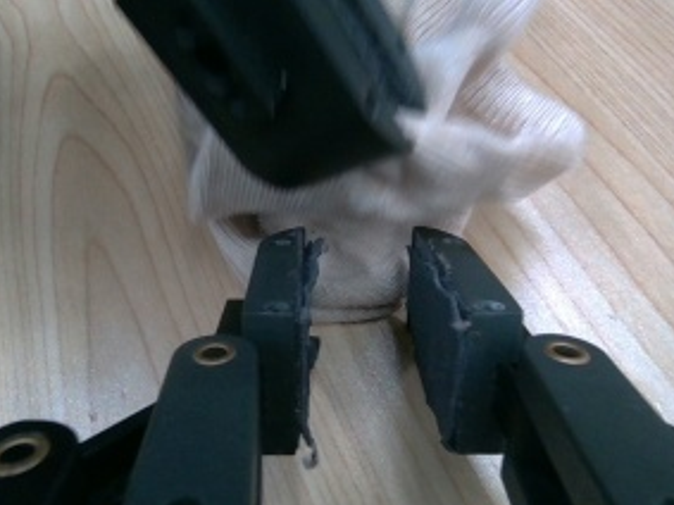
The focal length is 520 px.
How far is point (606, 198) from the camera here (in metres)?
0.119

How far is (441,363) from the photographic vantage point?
0.250 ft

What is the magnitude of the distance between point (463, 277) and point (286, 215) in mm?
34

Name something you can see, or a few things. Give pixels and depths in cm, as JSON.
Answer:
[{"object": "sock", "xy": [482, 139], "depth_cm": 8.5}]

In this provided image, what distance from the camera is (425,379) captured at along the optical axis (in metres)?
0.092

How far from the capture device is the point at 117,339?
11.4cm

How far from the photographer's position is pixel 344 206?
0.309 feet

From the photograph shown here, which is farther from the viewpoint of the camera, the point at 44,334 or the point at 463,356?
the point at 44,334

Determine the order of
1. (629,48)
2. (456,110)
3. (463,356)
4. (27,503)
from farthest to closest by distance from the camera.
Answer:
(629,48) → (456,110) → (463,356) → (27,503)

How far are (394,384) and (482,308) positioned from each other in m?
0.041

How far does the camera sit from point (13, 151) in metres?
0.145

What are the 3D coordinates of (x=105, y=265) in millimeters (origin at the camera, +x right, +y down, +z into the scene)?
(-56, 3, 124)

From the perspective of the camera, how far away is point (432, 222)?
9.6 centimetres

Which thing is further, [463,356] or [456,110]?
[456,110]

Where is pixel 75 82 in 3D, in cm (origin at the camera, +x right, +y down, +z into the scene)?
(-8.1, -5.3, 15.5)

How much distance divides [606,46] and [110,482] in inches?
5.96

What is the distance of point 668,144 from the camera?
0.124 metres

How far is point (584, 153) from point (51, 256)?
0.437 feet
